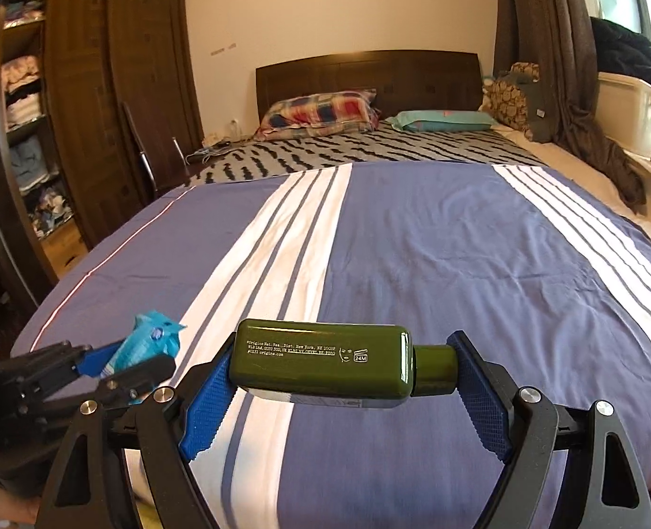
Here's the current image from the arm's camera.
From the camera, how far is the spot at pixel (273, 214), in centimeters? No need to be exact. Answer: 64 cm, roughly.
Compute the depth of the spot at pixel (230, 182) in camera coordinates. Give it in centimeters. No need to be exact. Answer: Somewhere near 96 cm.
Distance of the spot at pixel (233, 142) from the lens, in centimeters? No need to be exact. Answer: Roughly 189 cm.
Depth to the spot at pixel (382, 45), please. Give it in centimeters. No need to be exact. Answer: The depth is 145 cm.
